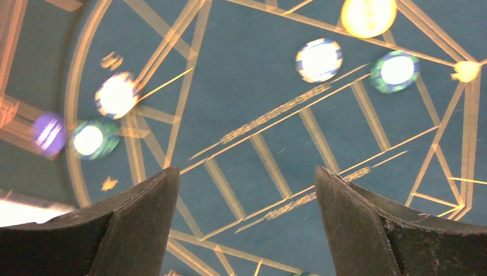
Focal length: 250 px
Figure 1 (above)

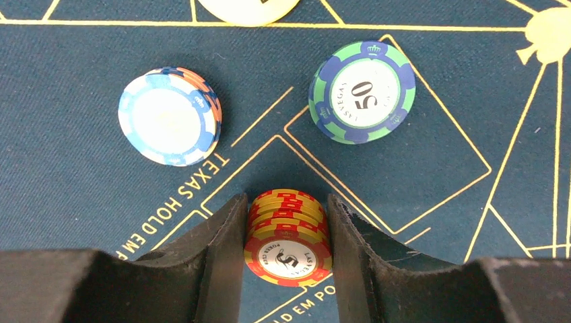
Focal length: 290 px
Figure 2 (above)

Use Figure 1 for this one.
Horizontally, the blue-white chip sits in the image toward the right.
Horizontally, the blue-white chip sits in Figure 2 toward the left.
